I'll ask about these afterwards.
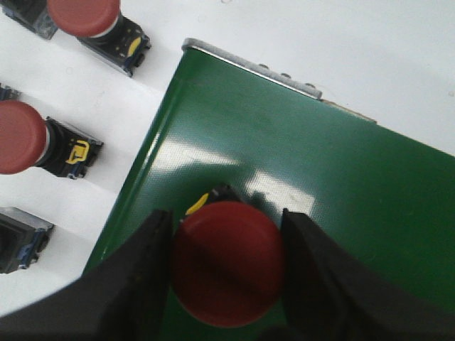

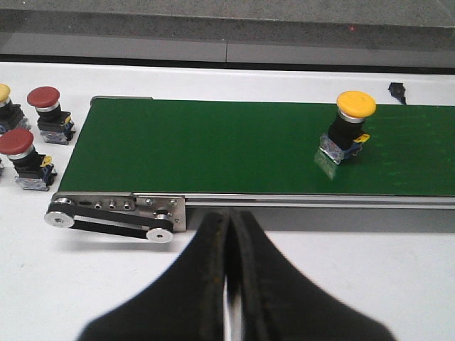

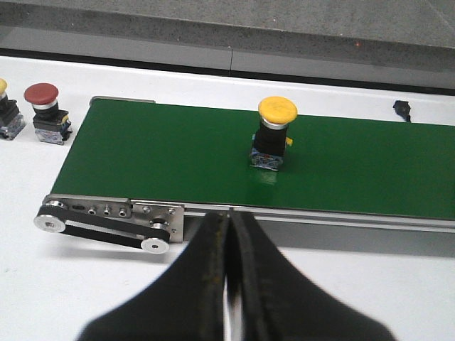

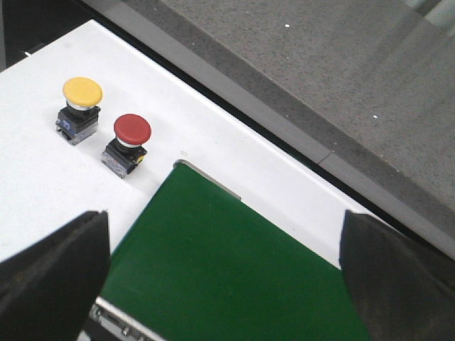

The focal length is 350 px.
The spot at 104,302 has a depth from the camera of 27.0 centimetres.
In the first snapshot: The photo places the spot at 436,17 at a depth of 26.0 centimetres.
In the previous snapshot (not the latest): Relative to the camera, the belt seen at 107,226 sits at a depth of 32.6 centimetres.
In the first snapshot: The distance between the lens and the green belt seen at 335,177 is 18.0 centimetres.
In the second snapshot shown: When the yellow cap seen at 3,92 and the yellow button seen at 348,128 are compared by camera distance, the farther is the yellow cap.
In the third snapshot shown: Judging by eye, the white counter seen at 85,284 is 34.3 centimetres from the camera.
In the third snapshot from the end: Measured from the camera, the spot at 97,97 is 44.9 centimetres away.
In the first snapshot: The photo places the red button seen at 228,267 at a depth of 10.9 centimetres.
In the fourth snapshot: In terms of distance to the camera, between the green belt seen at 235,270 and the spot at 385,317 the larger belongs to the green belt seen at 235,270.
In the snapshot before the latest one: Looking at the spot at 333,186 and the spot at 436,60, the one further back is the spot at 436,60.
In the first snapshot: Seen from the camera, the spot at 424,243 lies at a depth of 17.7 centimetres.
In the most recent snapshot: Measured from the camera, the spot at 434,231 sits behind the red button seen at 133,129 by 17.4 centimetres.
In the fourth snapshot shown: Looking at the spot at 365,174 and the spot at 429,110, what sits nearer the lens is the spot at 365,174.
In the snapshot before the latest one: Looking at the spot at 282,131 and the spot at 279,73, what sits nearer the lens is the spot at 282,131.
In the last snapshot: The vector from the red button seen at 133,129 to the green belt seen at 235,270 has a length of 17.3 centimetres.
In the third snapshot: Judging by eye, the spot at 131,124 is 40.2 centimetres from the camera.
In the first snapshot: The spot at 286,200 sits 17.9 centimetres from the camera.
